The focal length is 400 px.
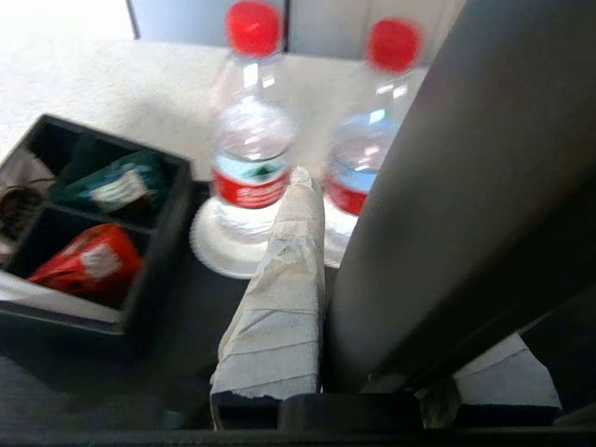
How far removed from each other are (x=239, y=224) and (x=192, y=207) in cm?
5.3

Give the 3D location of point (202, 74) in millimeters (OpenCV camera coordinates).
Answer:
(-117, -183, 501)

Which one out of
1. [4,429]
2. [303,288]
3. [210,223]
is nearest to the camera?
[303,288]

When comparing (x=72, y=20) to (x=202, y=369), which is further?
(x=72, y=20)

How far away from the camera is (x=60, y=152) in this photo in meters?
0.345

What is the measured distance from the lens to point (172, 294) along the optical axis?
1.035 ft

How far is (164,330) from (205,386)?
0.170ft

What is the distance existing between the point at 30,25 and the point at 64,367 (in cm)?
45.5

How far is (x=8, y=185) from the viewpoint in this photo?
0.302 metres

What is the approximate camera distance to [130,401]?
0.886 feet

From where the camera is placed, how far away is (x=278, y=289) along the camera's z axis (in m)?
0.088

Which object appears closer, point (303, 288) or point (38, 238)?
point (303, 288)

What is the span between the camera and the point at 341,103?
49.9 cm

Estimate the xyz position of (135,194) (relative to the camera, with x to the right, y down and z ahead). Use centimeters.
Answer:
(-13.3, -2.4, 33.7)

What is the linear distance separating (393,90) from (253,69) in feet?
0.292

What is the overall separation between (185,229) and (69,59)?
0.301 m

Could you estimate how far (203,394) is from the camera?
27.6 cm

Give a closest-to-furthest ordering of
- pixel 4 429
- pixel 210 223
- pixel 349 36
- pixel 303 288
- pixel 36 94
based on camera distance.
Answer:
1. pixel 303 288
2. pixel 4 429
3. pixel 210 223
4. pixel 36 94
5. pixel 349 36

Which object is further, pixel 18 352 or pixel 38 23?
pixel 38 23

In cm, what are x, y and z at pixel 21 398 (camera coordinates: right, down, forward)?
(-17.8, 11.3, 26.7)

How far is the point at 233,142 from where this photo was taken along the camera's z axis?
0.879ft

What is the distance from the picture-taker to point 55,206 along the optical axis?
0.306m

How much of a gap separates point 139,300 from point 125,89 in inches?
11.68
